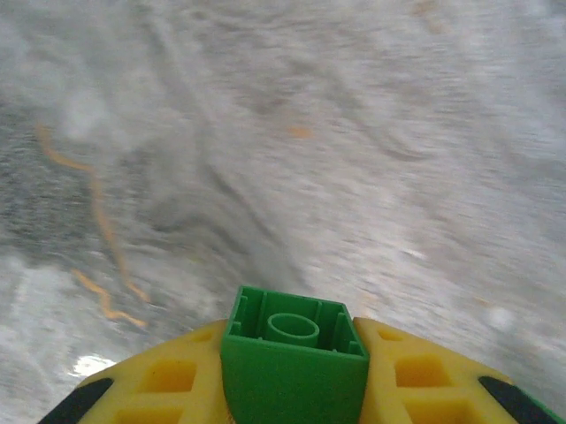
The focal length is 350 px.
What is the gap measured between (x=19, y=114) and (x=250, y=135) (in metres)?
0.068

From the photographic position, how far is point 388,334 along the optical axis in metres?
0.079

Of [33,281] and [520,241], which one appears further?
[520,241]

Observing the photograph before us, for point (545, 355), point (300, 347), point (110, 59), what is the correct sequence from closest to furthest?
point (300, 347) → point (110, 59) → point (545, 355)

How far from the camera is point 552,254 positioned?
151mm

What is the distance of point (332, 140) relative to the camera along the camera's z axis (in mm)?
122

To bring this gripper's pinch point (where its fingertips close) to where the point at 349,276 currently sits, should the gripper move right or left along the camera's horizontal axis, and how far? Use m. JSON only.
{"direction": "right", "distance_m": 0.022}

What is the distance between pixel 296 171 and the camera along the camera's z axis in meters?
0.121

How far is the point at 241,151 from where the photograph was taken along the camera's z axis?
0.116 meters

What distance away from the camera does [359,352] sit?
0.073 meters

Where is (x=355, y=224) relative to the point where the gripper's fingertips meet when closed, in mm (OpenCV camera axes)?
(24, -30, 35)

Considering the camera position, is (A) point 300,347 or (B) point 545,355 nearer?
(A) point 300,347

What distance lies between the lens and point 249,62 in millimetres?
112

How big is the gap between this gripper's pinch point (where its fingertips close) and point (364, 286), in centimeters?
5.0

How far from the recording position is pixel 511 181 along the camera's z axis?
5.54 inches

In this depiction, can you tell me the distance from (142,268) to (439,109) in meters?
0.120

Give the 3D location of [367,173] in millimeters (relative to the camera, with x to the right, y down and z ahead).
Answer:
(29, -14, 126)

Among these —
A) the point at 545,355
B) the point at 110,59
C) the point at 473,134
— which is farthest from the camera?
the point at 545,355

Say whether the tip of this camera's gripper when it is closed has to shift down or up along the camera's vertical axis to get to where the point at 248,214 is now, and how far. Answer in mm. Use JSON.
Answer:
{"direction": "up", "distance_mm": 34}

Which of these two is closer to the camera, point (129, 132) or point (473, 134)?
point (129, 132)

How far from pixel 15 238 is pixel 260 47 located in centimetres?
9.6

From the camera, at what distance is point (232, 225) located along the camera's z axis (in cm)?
11.8

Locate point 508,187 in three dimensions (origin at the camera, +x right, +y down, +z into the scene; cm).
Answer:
(9.0, -1.0, 14.1)

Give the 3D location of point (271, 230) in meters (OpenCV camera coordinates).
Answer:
(-0.006, 0.006, 0.122)

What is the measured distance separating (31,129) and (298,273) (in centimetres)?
9.6

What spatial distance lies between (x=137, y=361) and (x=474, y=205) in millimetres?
130
